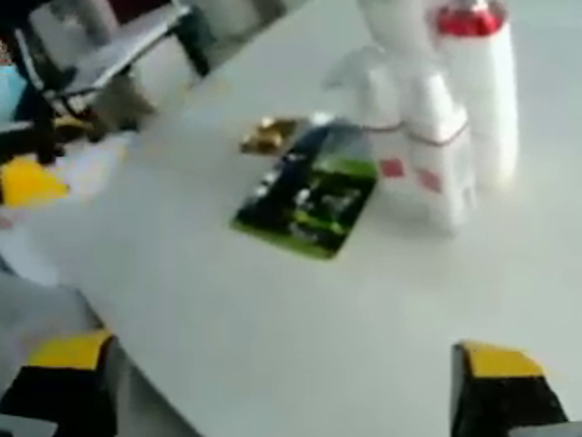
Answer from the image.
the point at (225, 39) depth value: 132 inches.
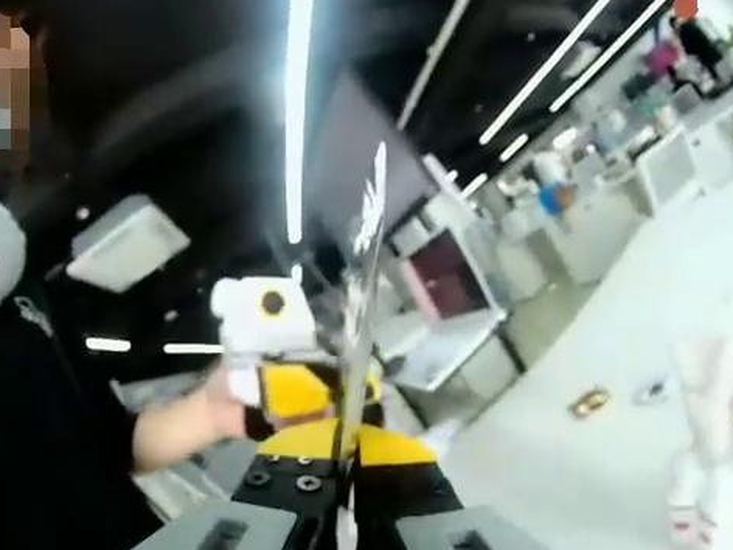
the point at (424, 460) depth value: 3 inches.
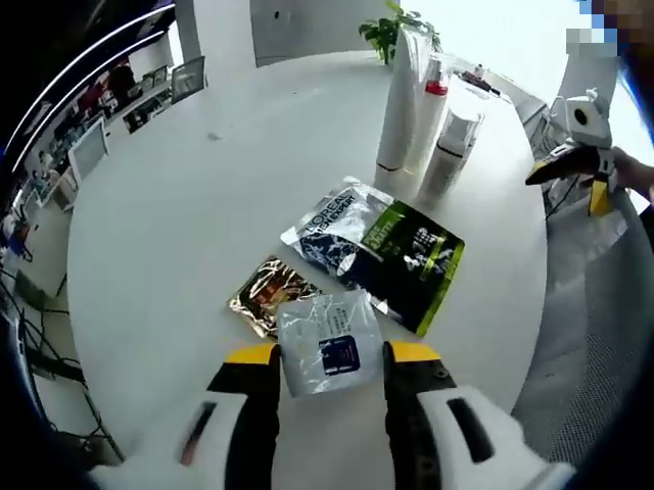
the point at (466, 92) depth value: 24 inches.
